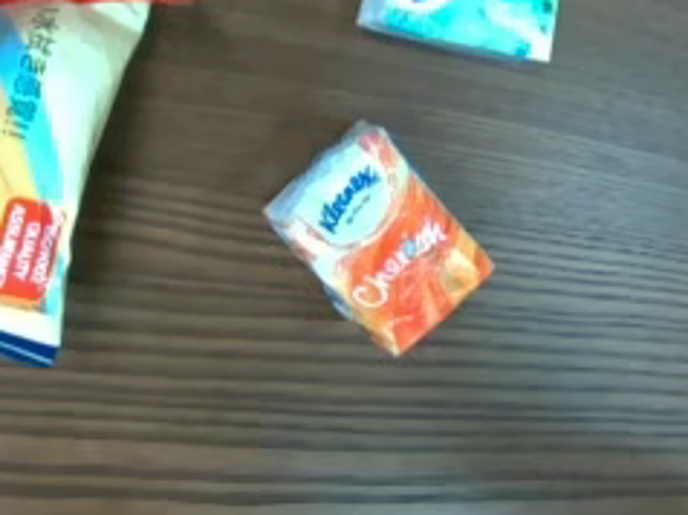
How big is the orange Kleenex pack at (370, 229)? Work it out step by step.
True span ≈ 7.4 cm
Edge pixels: (315, 163), (444, 319)
Apparent span = √((444 - 315)² + (319 - 163)²) = 202 px
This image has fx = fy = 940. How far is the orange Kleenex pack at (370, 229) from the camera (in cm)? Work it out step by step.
Depth = focal length · true span / apparent span = 940 · 7.4 / 202 = 34.4 cm
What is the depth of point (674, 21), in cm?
41.3
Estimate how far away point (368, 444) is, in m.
0.381
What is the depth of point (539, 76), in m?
0.387
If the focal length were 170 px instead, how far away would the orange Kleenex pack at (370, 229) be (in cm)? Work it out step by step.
Depth = focal length · true span / apparent span = 170 · 7.4 / 202 = 6.2 cm
